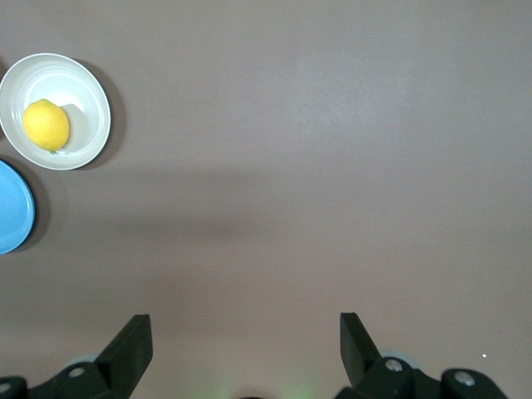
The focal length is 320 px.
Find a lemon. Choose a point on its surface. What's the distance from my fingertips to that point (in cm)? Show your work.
Where the fingertips would meet: at (246, 317), depth ~ 16.4 cm
Lemon: at (45, 125), depth ~ 53.3 cm
Forward = object depth - fingertip depth = 53.3 - 16.4 = 36.9 cm
Right of the fingertips ~ -36.2 cm
Down from the fingertips ~ -18.5 cm
Straight-line distance = sqrt(forward**2 + right**2 + down**2) = sqrt(36.9**2 + (-36.2)**2 + (-18.5)**2) = 54.9 cm
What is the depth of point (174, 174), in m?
0.596
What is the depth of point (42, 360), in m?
0.690
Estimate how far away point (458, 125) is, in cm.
55.9
